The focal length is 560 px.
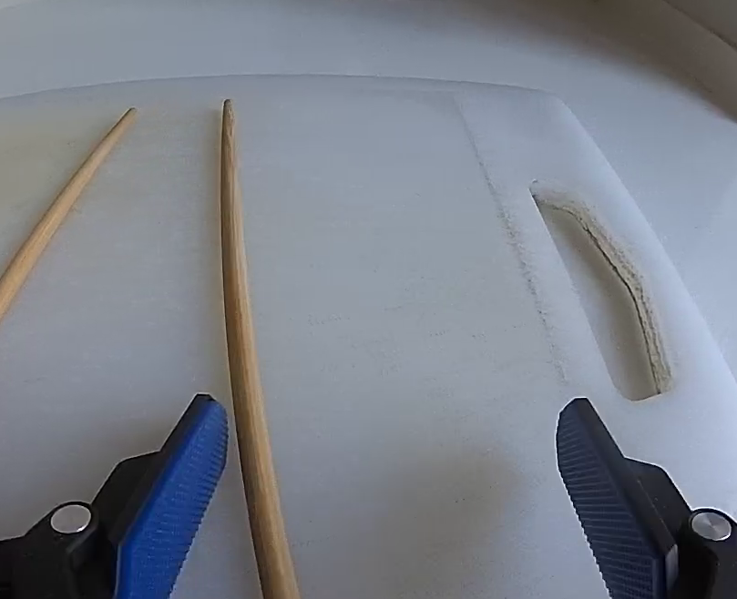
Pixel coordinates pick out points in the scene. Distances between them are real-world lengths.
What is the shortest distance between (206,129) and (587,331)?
163 mm

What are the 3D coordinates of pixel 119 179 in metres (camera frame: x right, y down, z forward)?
(-0.092, -0.043, 0.190)

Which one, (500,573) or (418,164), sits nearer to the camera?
(500,573)

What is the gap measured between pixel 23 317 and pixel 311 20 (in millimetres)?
278

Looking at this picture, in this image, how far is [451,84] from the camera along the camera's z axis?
25.7cm

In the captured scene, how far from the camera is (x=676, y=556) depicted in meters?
0.065

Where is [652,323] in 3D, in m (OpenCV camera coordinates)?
(0.089, 0.008, 0.159)

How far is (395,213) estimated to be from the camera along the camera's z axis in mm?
184

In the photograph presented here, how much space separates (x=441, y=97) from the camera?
0.808 ft

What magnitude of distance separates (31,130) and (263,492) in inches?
7.95

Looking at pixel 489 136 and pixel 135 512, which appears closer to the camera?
pixel 135 512

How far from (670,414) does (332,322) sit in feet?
0.319

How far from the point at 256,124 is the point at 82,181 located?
0.075 metres

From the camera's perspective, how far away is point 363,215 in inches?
7.18

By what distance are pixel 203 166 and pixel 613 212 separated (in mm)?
155

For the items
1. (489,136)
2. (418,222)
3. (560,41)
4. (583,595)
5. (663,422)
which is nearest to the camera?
(583,595)

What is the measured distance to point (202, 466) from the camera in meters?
0.103

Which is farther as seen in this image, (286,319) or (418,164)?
(418,164)

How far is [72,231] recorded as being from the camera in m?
0.169

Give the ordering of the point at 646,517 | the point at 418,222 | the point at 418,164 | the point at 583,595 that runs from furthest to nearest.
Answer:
the point at 418,164
the point at 418,222
the point at 583,595
the point at 646,517

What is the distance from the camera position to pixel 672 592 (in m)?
0.062

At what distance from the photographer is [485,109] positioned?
0.242 meters

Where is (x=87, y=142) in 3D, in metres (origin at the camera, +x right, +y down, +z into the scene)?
(-0.118, -0.064, 0.207)
